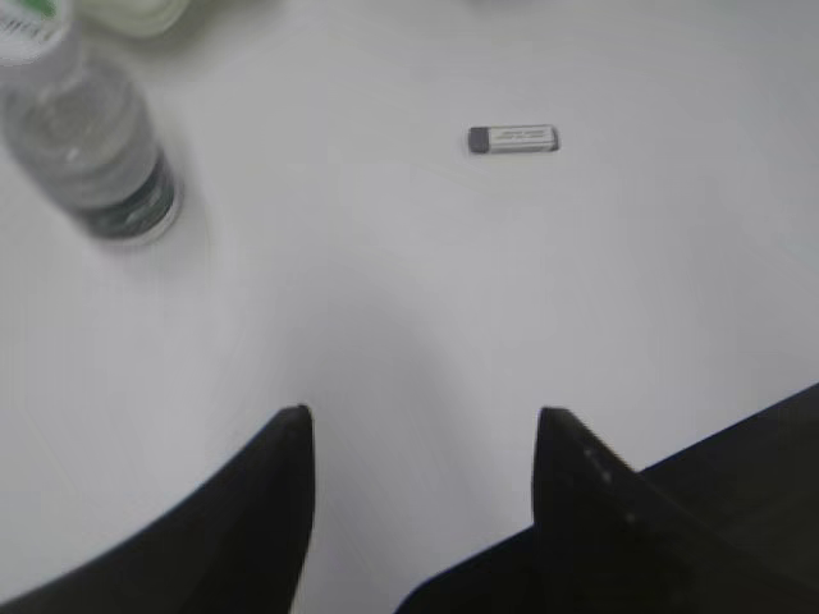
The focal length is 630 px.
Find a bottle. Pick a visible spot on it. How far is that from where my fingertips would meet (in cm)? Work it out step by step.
Where the fingertips would meet: pixel (424, 469), depth ≈ 12.0 cm
Bottle: pixel (78, 128), depth ≈ 25.4 cm
Ahead = object depth − fingertip depth = 25.4 − 12.0 = 13.4 cm
Right of the fingertips ≈ -13.5 cm
Down from the fingertips ≈ -9.7 cm
Straight-line distance = √(ahead² + right² + down²) = √(13.4² + (-13.5)² + (-9.7)²) = 21.4 cm
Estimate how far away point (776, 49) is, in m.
0.48
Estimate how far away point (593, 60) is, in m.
0.45
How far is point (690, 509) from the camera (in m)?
0.40
